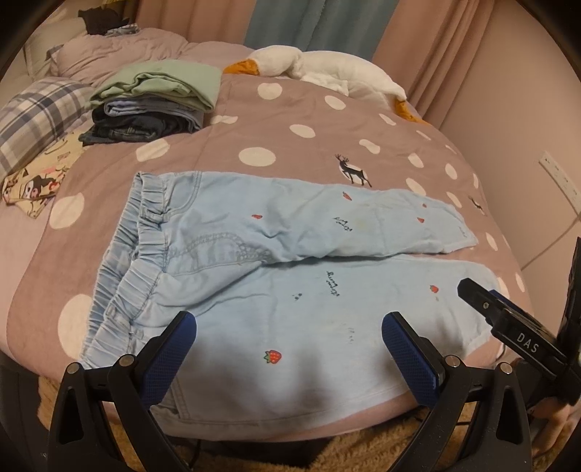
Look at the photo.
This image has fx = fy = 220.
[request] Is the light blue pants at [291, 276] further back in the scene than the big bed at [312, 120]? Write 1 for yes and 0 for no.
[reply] 0
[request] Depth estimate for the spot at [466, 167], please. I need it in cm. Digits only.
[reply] 70.0
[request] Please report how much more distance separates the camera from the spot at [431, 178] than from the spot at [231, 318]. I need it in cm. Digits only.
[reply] 38.7
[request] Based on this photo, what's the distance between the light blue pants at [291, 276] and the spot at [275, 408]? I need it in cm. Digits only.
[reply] 13.9
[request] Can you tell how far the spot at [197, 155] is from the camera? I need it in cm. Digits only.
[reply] 34.3
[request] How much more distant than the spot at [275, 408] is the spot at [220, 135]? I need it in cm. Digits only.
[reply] 23.7
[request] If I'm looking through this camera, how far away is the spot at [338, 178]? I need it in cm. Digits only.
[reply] 41.2
